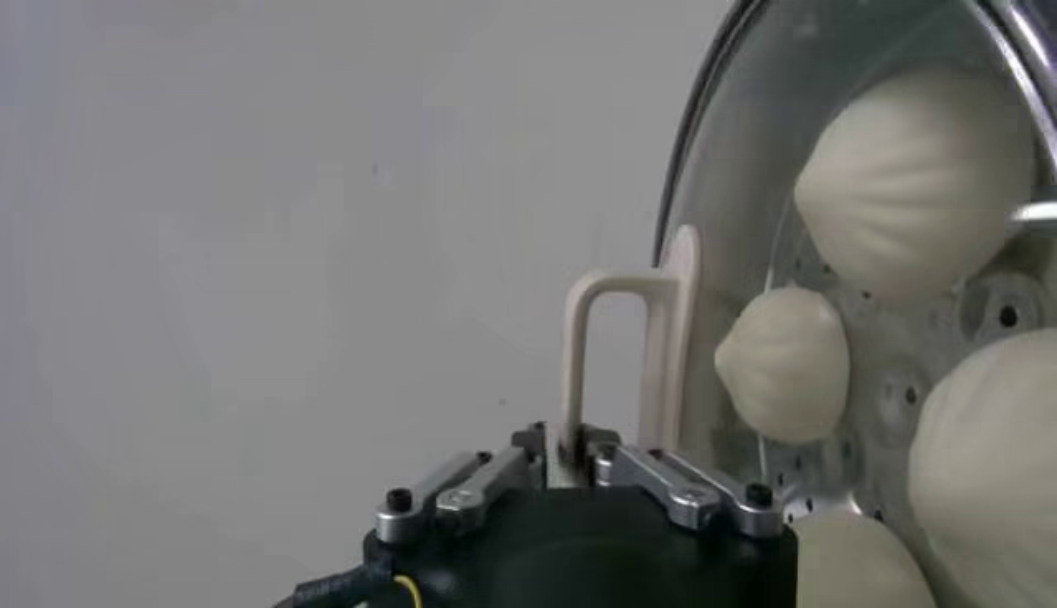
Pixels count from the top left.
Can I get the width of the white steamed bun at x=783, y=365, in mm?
57 millimetres
